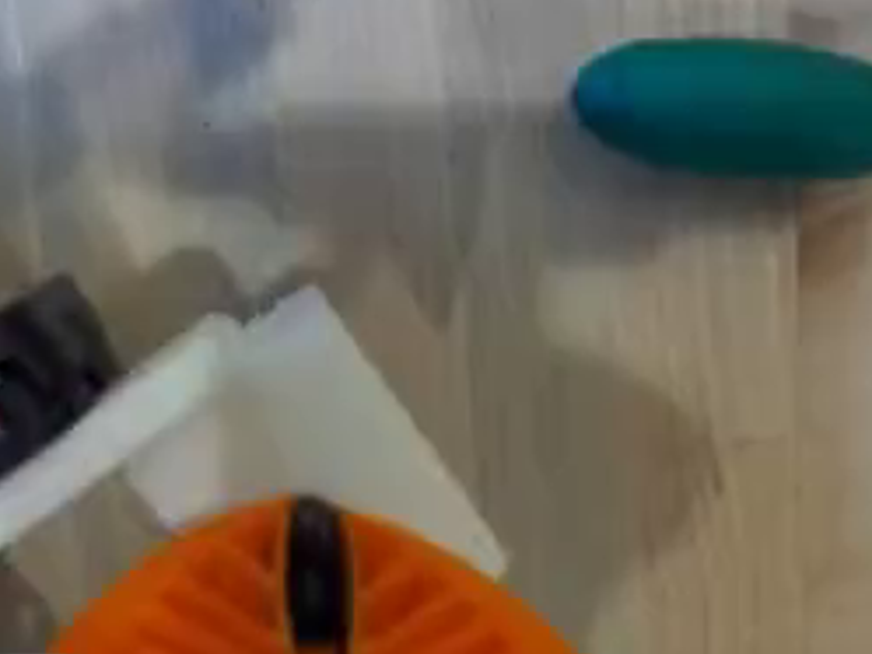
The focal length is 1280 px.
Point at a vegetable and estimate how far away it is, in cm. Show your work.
Pixel: (754, 110)
Endpoints: (751, 40), (751, 176)
Span in pixels = 176 - 40 = 136 px
True span ≈ 3.3 cm
Depth = focal length · true span / span in pixels = 1280 · 3.3 / 136 = 31.1 cm
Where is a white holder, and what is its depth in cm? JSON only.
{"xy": [351, 424], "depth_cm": 19.4}
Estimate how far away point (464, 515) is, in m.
0.201
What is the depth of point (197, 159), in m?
0.354
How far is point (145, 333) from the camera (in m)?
0.368
